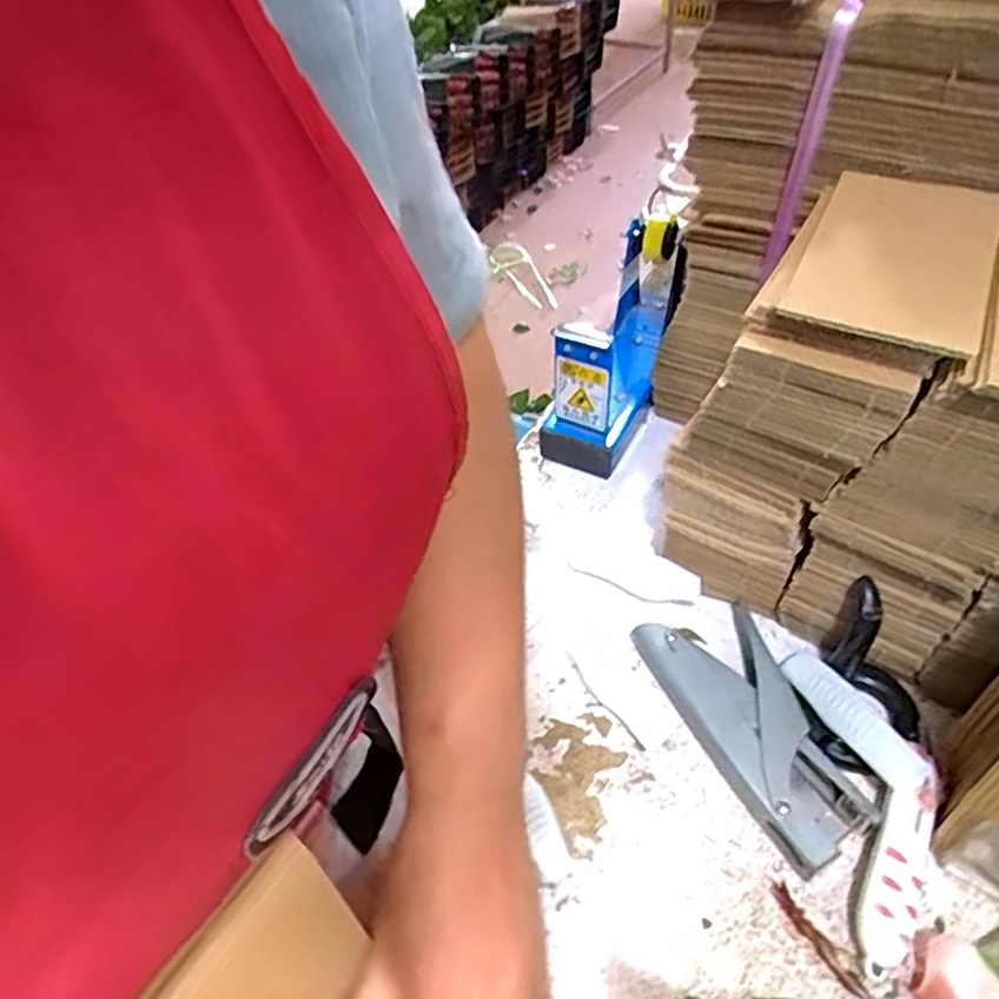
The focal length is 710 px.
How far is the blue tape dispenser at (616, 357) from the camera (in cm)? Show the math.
Endpoints: (651, 213), (582, 471)
True size ≈ 21.3 cm
Size in pixels = √((651 - 582)² + (471 - 213)²) = 267 px
Depth = focal length × true size / size in pixels = 710 × 21.3 / 267 = 56.6 cm
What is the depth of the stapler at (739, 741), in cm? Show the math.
Endpoints: (650, 623), (817, 874)
True size ≈ 17.2 cm
Size in pixels = √((817 - 650)² + (874 - 623)²) = 301 px
Depth = focal length × true size / size in pixels = 710 × 17.2 / 301 = 40.6 cm
